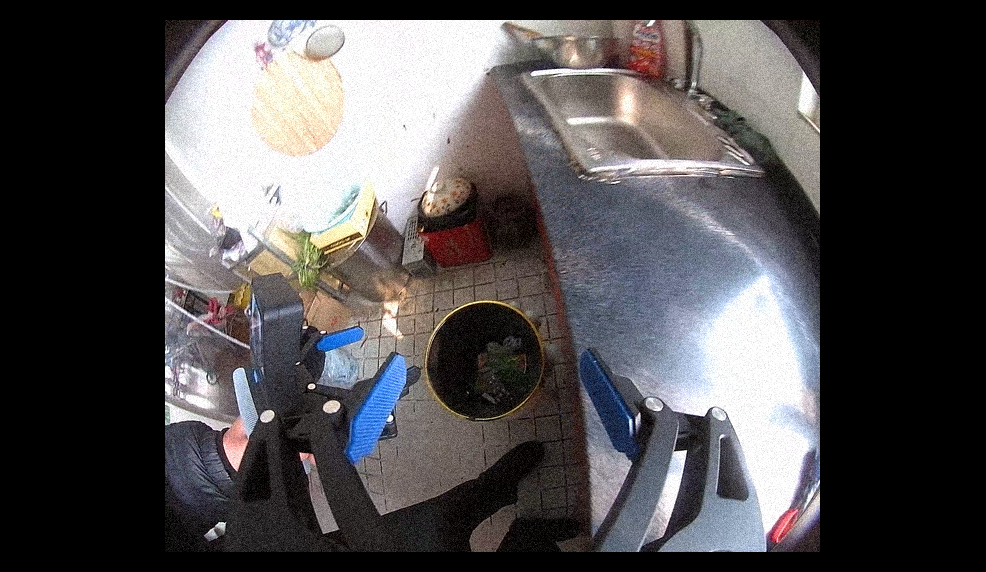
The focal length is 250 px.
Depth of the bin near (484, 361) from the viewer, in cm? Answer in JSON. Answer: {"value_cm": 67.2}
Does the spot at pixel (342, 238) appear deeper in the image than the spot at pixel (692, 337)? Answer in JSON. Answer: {"value": true}
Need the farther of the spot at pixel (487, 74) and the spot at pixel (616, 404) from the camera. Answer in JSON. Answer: {"value": "spot at pixel (487, 74)"}
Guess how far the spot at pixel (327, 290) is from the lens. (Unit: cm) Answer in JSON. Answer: {"value_cm": 114.6}
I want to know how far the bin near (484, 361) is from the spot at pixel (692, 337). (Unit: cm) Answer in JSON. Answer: {"value_cm": 56.5}
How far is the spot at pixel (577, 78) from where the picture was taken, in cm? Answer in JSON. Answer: {"value_cm": 48.0}
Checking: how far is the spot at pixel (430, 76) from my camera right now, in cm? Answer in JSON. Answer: {"value_cm": 62.7}
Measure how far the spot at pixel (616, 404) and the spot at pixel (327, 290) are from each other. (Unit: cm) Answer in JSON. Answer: {"value_cm": 141.9}
